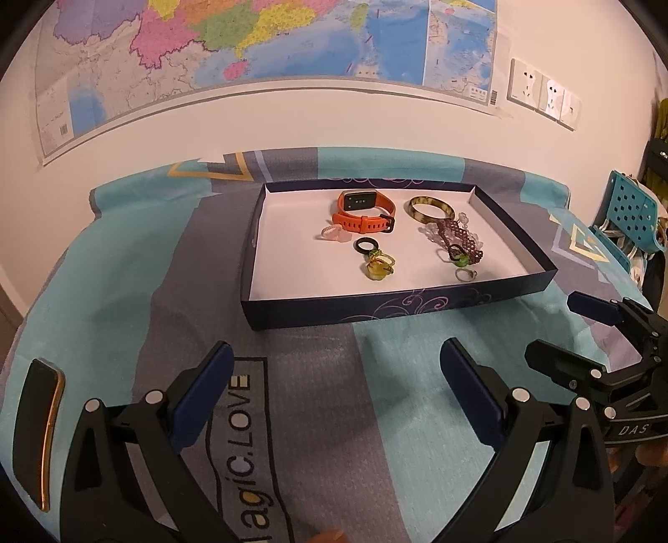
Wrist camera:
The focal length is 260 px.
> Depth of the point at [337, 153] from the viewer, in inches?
14.0 inches
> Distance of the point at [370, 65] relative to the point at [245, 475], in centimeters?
45.6 centimeters
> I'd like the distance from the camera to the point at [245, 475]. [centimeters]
10.1 centimeters
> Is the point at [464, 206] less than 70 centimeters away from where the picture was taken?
Yes
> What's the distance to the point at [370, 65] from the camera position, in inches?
11.1 inches
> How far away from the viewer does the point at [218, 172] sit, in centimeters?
34.1 centimeters
